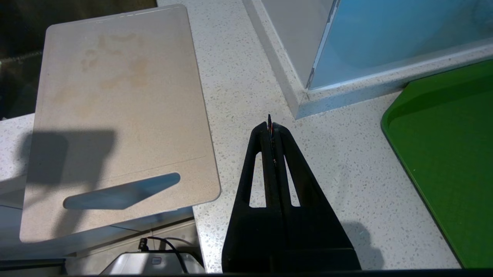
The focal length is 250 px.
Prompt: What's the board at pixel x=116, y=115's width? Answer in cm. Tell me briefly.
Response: Approximately 24.4 centimetres.

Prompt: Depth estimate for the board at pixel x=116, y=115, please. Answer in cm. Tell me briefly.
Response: Maybe 35.7 centimetres.

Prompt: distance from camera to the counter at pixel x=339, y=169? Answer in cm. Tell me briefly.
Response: About 32.9 centimetres from the camera.

